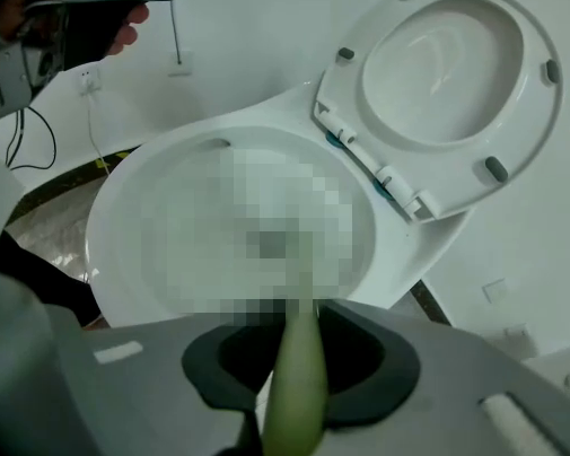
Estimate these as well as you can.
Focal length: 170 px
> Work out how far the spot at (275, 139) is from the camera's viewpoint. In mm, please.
306
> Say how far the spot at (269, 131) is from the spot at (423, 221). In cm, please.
30.4
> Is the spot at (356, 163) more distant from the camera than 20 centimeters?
Yes
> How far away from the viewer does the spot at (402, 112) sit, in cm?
19.7
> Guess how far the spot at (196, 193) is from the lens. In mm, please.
283
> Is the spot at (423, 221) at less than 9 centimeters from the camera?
No
